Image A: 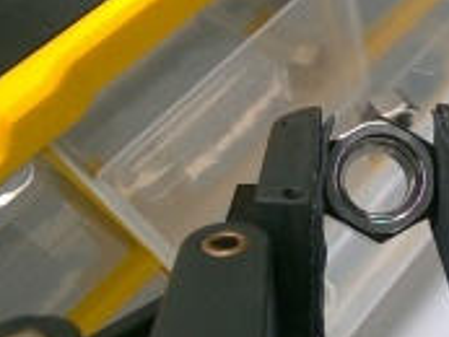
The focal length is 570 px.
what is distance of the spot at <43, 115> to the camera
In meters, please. Maybe 0.168 m.
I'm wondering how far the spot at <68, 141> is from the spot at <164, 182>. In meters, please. That's roughly 0.033 m.
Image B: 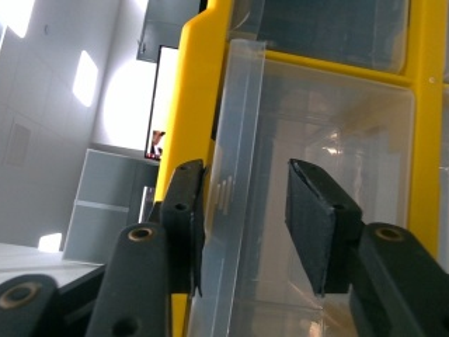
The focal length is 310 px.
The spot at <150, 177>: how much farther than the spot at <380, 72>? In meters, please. Depth difference is 1.521 m.
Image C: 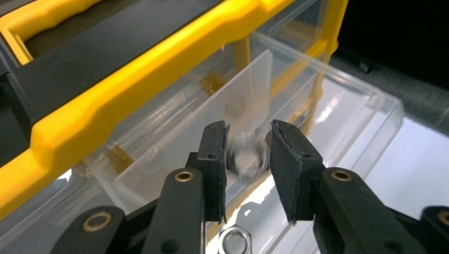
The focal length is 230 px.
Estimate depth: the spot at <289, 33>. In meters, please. Estimated at 0.204 m.
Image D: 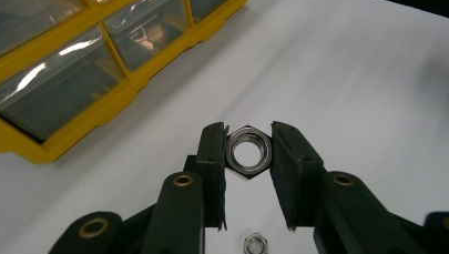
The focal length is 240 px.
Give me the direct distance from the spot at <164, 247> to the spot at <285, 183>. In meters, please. My estimate is 0.044 m.
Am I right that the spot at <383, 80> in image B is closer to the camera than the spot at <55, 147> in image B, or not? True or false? true
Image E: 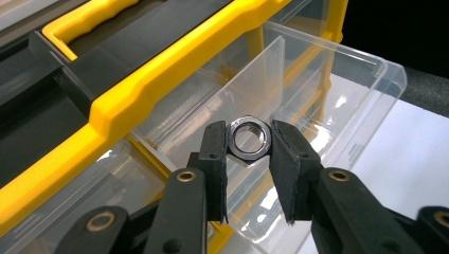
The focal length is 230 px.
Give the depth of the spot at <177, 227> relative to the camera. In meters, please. Looks like 0.051 m.
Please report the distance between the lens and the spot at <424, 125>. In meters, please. Looks like 0.398 m.
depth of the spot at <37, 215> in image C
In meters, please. About 0.113 m from the camera.
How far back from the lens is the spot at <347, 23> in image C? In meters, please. Around 1.067 m.
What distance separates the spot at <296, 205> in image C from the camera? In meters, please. I'd say 0.078 m.
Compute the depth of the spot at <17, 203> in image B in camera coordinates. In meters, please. About 2.672 m from the camera.
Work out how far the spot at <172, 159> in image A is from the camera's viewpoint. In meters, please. The camera is 0.190 m from the spot at <172, 159> in image A.
